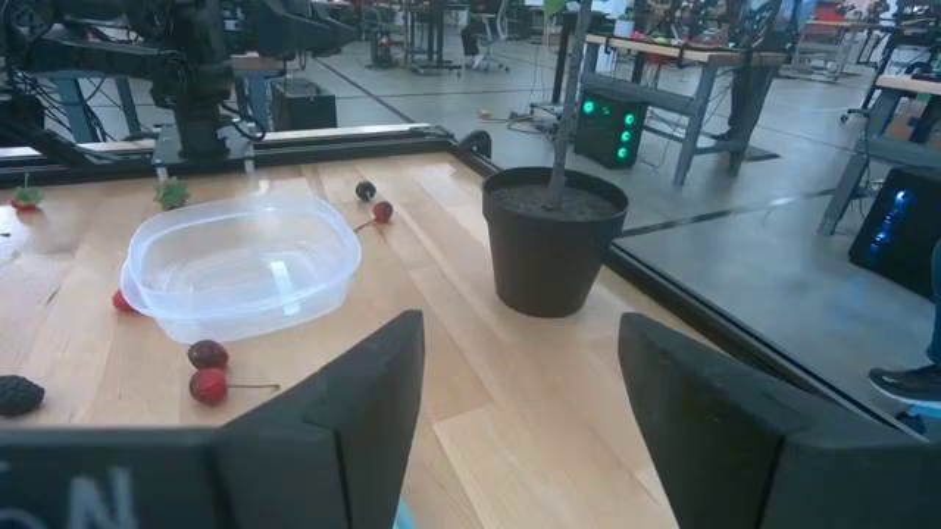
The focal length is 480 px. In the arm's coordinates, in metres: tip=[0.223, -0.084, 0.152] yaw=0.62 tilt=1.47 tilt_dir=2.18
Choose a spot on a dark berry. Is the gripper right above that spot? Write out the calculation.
Dark berry: at (21, 394)
Spot straight below the gripper: below the image
Gap right in the image ≈ -0.269 m
Gap up in the image ≈ 0.128 m
Image right, in the arm's axes = (cos(yaw), sin(yaw)) = (cos(0.62), sin(0.62)) = (0.814, 0.581)
Image up, in the arm's axes = (-sin(yaw), cos(yaw)) = (-0.581, 0.814)
Move = gap right × image right + gap up × image up = -0.269 × (0.814, 0.581) + 0.128 × (-0.581, 0.814) = (-0.293, -0.052) m
Goal = tip + move = (0.223, -0.084) + (-0.293, -0.052) = (-0.070, -0.136) m
Length of the move = √((-0.293)² + (-0.052)²) = 0.298 m
Lined up (within 0.02 m)? 0.298 ≥ 0.02, so no
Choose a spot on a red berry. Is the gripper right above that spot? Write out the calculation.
Red berry: at (208, 354)
Spot straight below the gripper: below the image
Gap right in the image ≈ -0.179 m
Gap up in the image ≈ 0.168 m
Image right, in the arm's axes = (cos(yaw), sin(yaw)) = (cos(0.62), sin(0.62)) = (0.814, 0.581)
Image up, in the arm's axes = (-sin(yaw), cos(yaw)) = (-0.581, 0.814)
Move = gap right × image right + gap up × image up = -0.179 × (0.814, 0.581) + 0.168 × (-0.581, 0.814) = (-0.243, 0.033) m
Goal = tip + move = (0.223, -0.084) + (-0.243, 0.033) = (-0.020, -0.051) m
Length of the move = √((-0.243)² + 0.033²) = 0.245 m
Lined up (within 0.02 m)? 0.245 ≥ 0.02, so no
